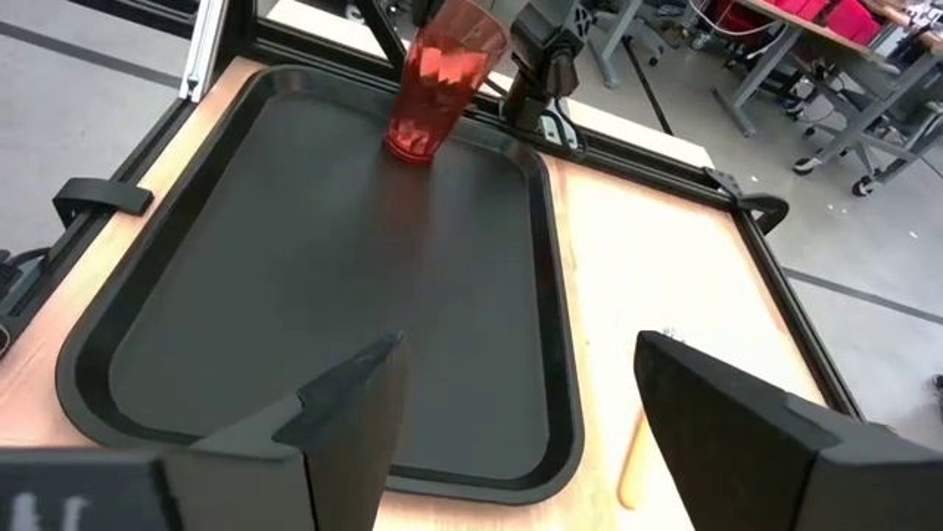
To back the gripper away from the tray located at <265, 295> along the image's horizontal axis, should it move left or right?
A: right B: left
A: right
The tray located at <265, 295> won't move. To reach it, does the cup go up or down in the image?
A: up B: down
B: down
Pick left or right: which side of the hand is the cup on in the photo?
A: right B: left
B: left
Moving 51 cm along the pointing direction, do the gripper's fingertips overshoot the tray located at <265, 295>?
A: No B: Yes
B: Yes
